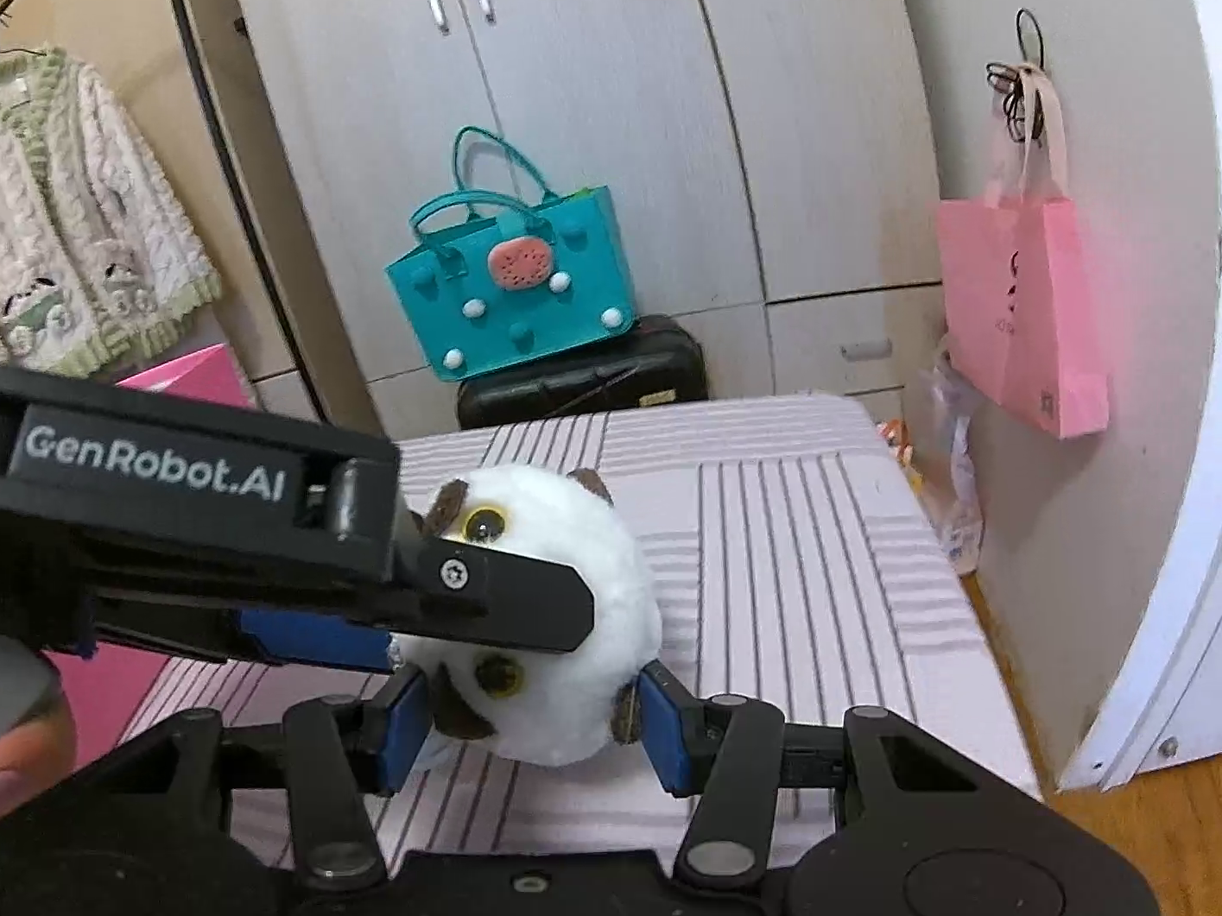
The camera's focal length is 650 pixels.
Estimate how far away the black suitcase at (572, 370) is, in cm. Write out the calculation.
Physical span ≈ 34.3 cm
Edge pixels: (459, 385), (703, 354)
Apparent span = √((703 - 459)² + (385 - 354)²) = 246 px
Distance = focal length · physical span / apparent span = 650 · 34.3 / 246 = 90.6 cm
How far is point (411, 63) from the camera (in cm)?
79.2
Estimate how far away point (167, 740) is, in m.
0.078
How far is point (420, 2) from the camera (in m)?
0.731
